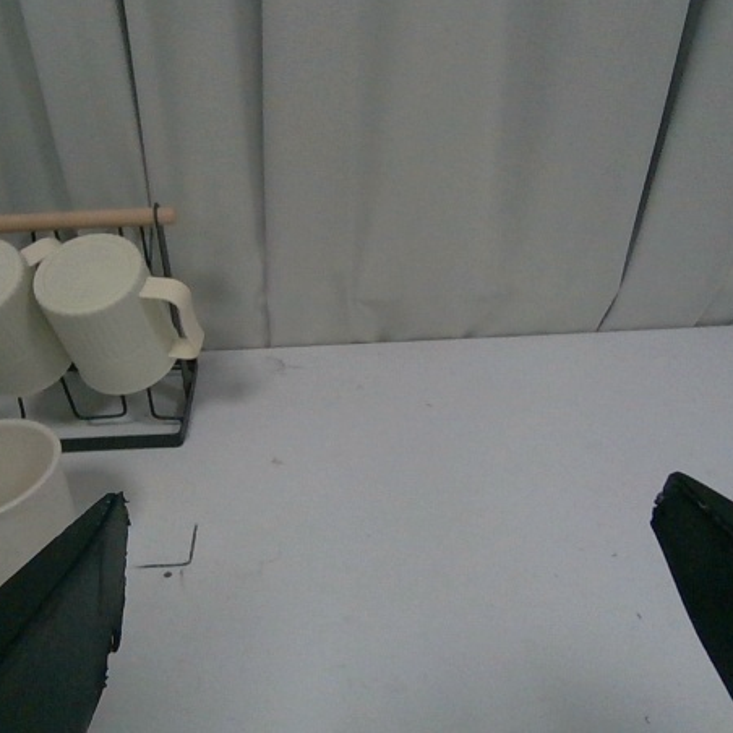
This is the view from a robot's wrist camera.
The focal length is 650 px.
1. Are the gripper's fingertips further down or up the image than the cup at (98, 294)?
down
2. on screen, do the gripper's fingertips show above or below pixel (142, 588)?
above
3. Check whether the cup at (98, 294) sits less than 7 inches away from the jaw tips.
nope
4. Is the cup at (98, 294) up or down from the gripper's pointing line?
down
